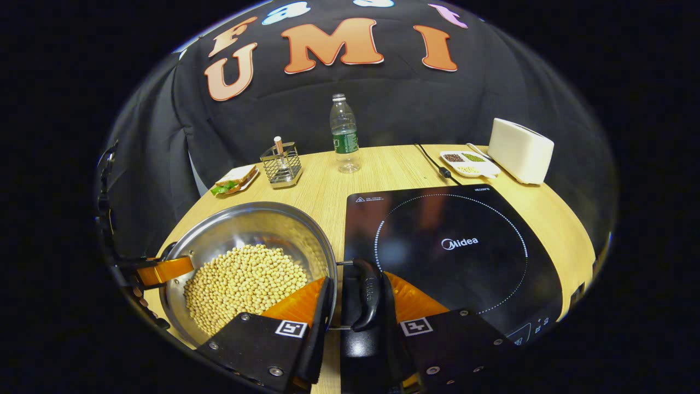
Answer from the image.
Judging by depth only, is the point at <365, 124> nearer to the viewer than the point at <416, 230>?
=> No
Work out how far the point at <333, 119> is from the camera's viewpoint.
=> Around 0.381 m
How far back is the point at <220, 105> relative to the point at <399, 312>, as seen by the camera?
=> Around 0.422 m
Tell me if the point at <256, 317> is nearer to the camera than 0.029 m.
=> No
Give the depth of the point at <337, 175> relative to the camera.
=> Around 0.459 m
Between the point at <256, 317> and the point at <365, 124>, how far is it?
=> Around 0.692 m
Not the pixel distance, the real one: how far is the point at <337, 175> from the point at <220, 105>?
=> Around 0.690 m
